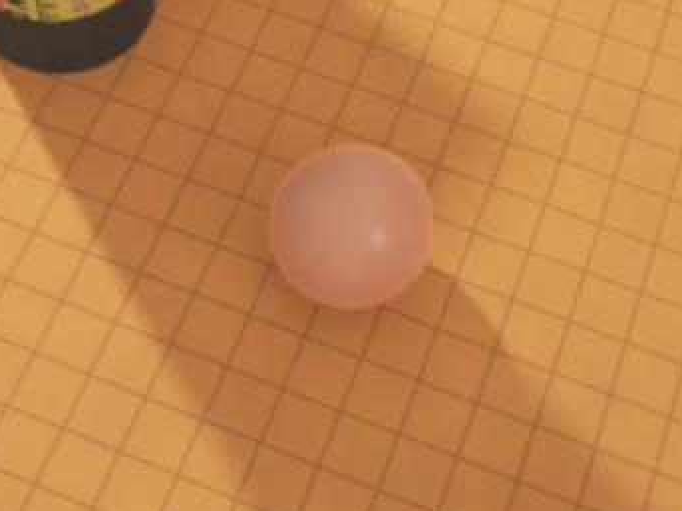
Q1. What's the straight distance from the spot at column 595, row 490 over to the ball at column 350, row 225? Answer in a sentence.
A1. Measured point to point, the spot at column 595, row 490 and the ball at column 350, row 225 are 14.6 centimeters apart.

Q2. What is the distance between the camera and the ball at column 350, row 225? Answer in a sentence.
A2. As far as I can tell, the ball at column 350, row 225 is 47.2 centimeters from the camera.

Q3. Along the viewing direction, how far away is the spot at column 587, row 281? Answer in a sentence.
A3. Seen from the camera, the spot at column 587, row 281 lies at a depth of 54.3 centimeters.

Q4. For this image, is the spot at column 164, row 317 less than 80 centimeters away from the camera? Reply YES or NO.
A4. YES

